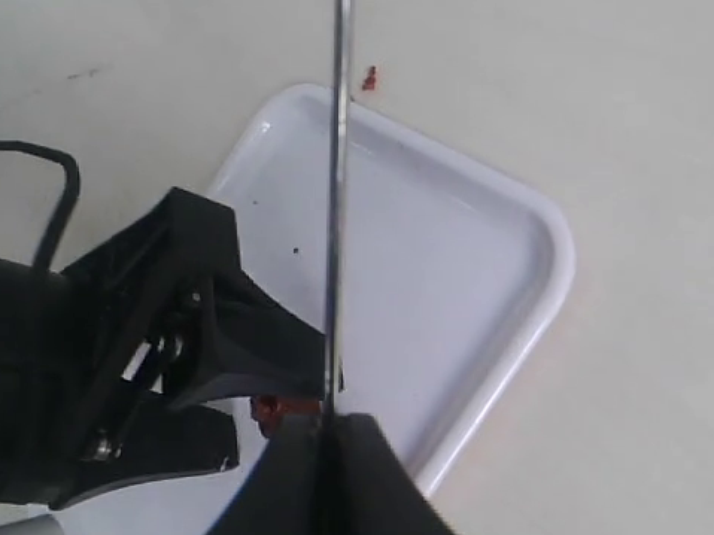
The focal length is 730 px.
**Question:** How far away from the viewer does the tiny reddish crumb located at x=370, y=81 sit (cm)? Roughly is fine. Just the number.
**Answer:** 34

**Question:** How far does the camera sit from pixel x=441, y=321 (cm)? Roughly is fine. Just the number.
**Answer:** 27

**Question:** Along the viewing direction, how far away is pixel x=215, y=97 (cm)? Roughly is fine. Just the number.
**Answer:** 41

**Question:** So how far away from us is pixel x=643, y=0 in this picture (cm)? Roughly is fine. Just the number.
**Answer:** 27

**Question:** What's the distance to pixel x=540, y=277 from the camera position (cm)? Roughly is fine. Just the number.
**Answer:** 25

